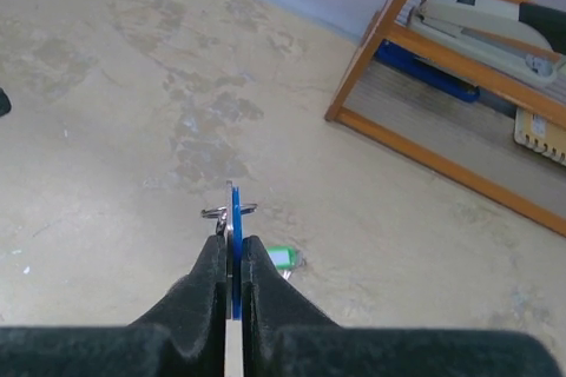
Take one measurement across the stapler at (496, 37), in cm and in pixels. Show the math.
Actual size ≈ 5.7 cm
Opposite edges: (489, 65), (506, 1)
Size in pixels = √((506 − 489)² + (65 − 1)²) = 66 px
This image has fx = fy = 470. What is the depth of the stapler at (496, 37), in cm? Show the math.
Distance = focal length × actual size / size in pixels = 470 × 5.7 / 66 = 40.6 cm
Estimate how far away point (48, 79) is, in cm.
53.8
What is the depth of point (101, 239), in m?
0.463
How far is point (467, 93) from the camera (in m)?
0.621
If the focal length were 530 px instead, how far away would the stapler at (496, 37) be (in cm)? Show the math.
Distance = focal length × actual size / size in pixels = 530 × 5.7 / 66 = 45.8 cm
